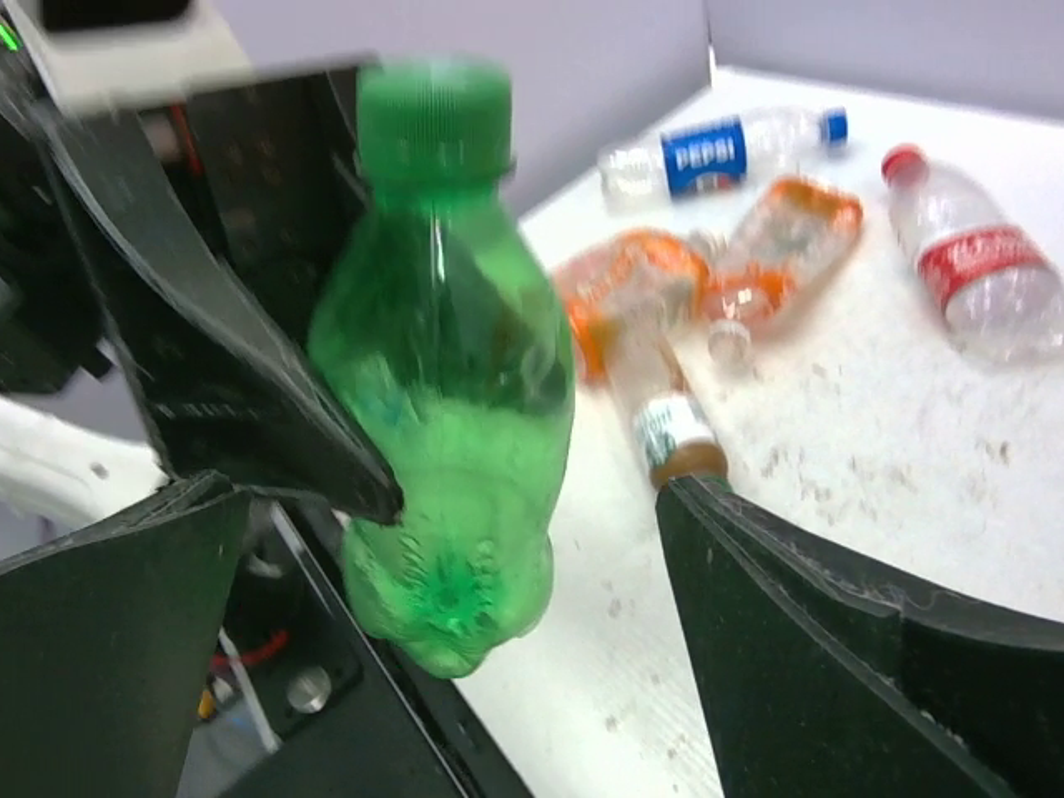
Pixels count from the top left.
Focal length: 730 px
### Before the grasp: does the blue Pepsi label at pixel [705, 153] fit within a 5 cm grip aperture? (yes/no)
no

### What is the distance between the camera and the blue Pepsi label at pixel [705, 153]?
about 69.8 cm

